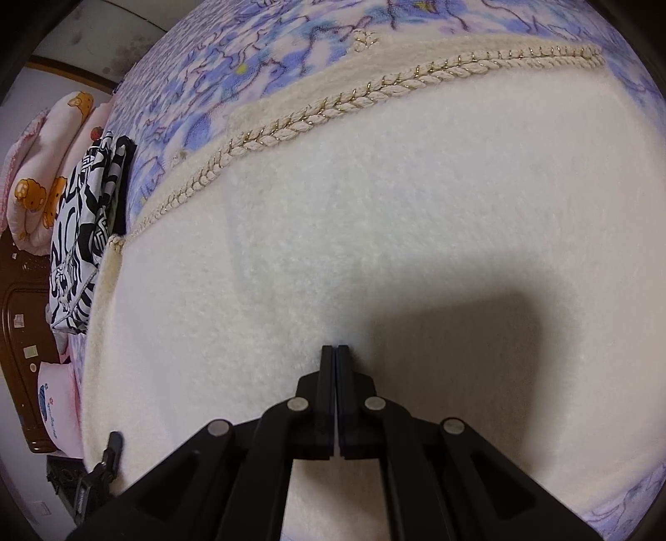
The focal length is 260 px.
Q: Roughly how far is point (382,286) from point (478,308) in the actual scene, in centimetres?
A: 4.4 centimetres
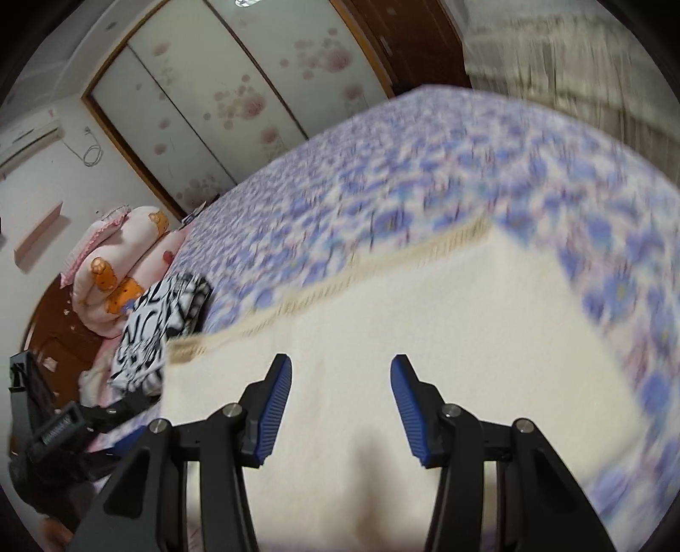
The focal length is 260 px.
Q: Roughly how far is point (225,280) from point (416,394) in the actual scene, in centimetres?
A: 56.7 centimetres
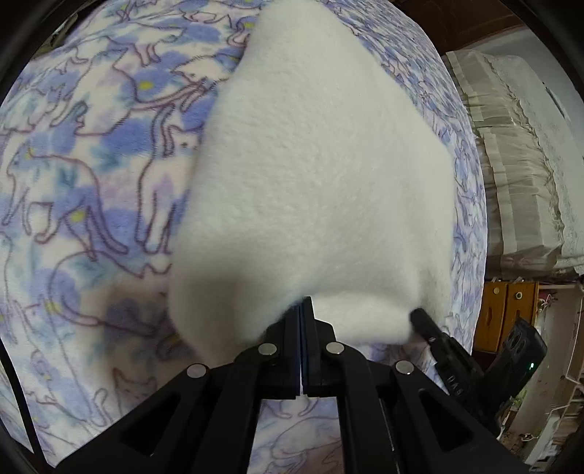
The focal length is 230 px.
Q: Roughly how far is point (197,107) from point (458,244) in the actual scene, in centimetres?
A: 42.2 centimetres
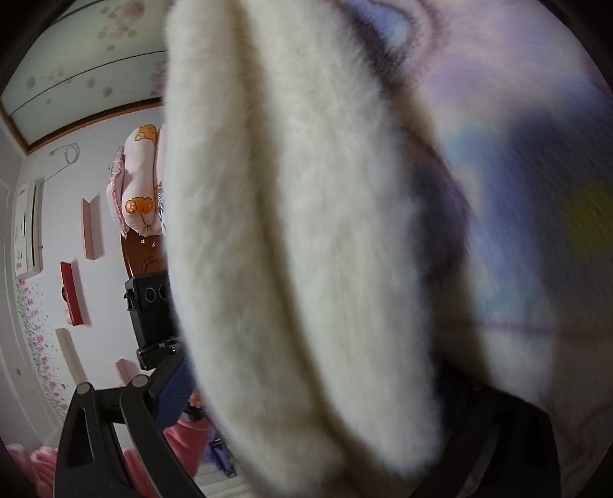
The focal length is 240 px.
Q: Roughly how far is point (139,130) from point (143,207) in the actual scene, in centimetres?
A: 53.4 centimetres
